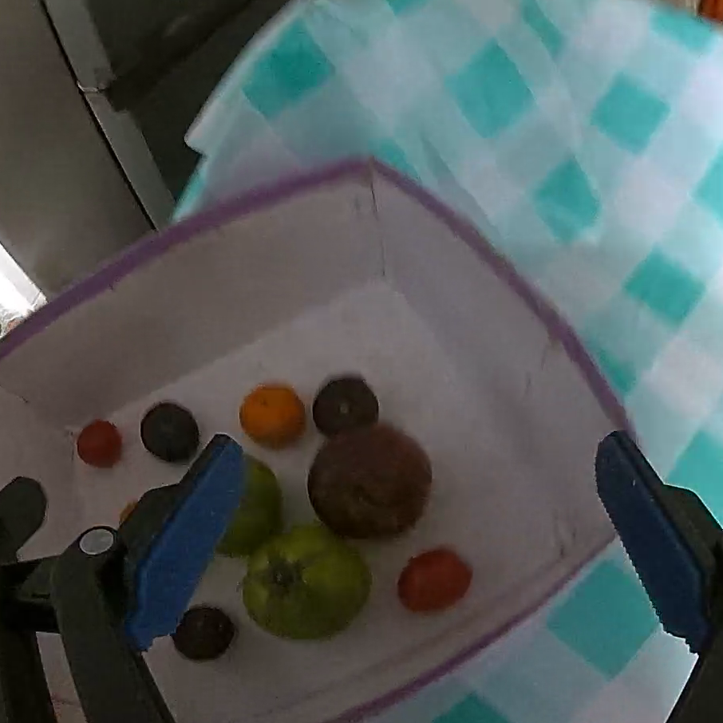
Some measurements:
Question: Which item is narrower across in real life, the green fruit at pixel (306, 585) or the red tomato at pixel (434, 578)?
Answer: the red tomato

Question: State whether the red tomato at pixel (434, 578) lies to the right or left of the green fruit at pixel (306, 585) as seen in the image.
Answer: right

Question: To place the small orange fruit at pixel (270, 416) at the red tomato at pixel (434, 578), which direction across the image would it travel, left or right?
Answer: right

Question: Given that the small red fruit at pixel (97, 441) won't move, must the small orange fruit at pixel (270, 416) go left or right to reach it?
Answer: left

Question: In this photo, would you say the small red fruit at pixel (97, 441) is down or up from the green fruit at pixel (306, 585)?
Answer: up

